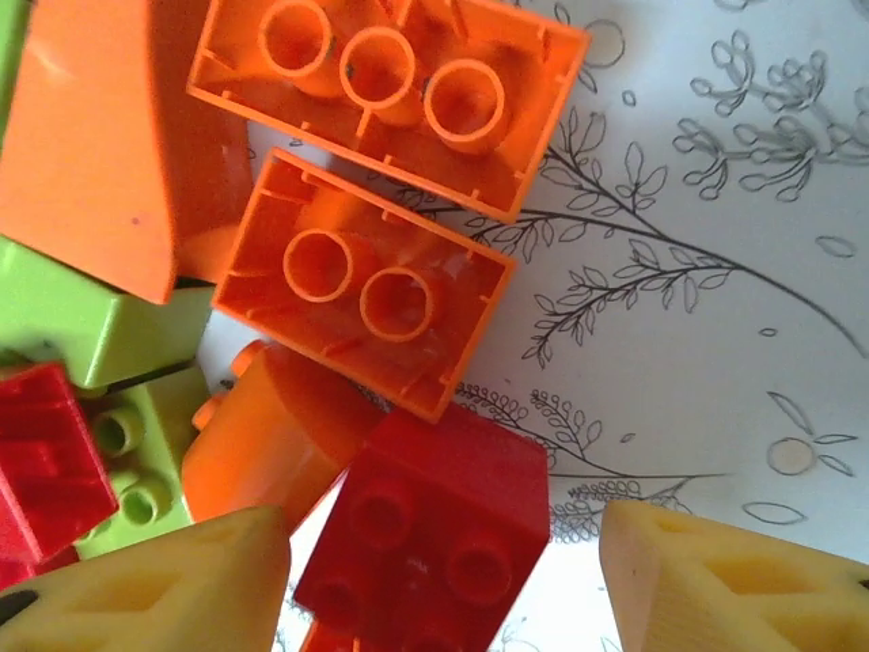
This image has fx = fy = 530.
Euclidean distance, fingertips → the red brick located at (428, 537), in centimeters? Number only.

1.4

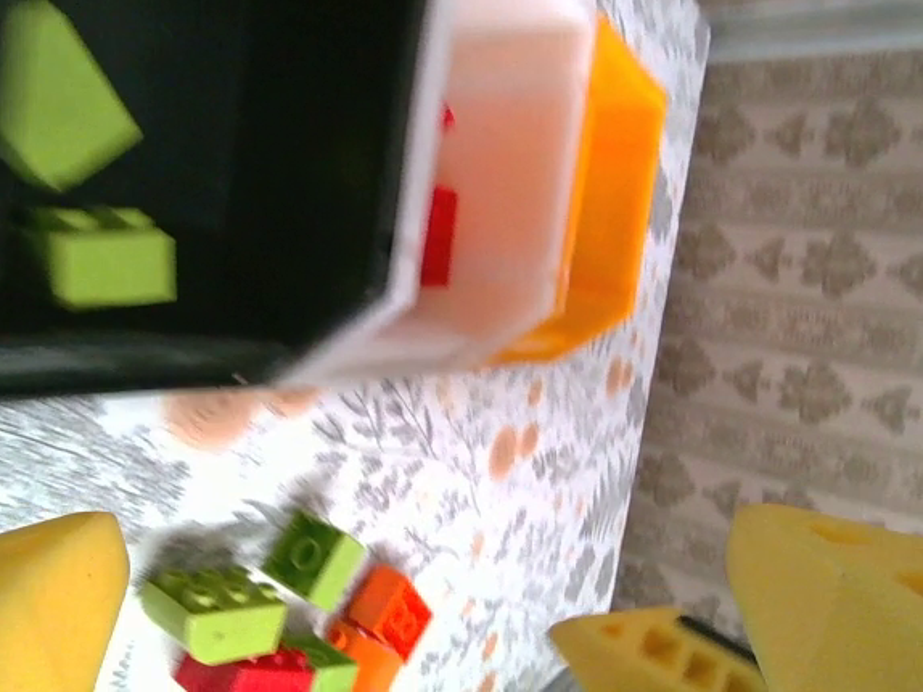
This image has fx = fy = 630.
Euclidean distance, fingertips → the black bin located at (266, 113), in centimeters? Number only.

17.2

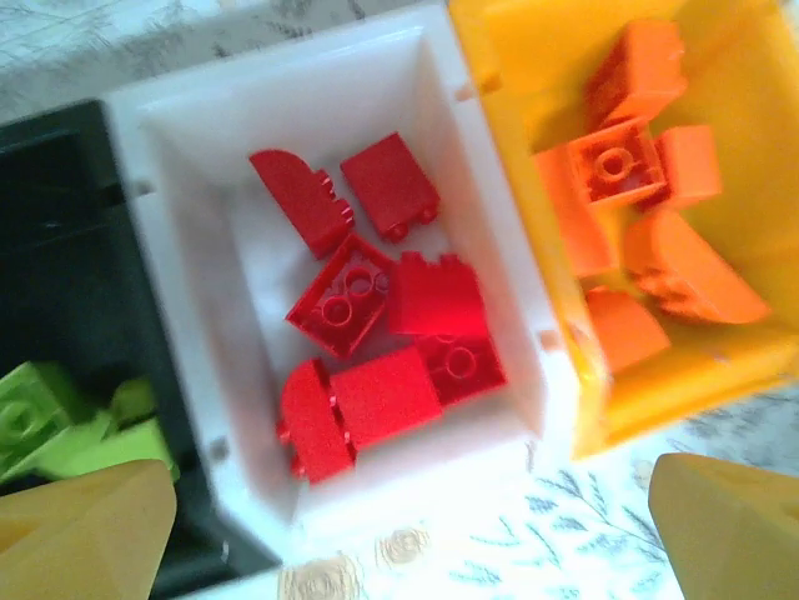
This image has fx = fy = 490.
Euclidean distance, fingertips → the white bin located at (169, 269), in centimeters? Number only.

10.8

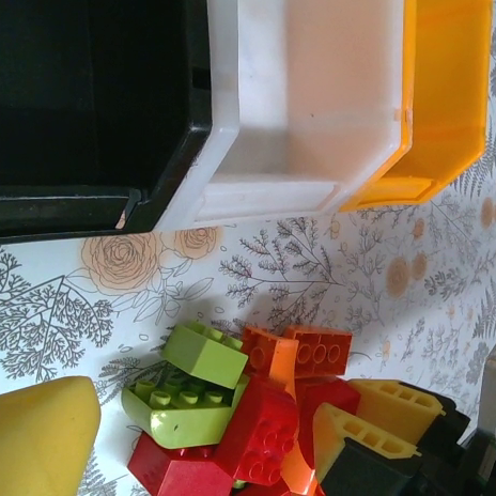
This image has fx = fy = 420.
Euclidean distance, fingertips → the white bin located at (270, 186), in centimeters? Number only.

13.1

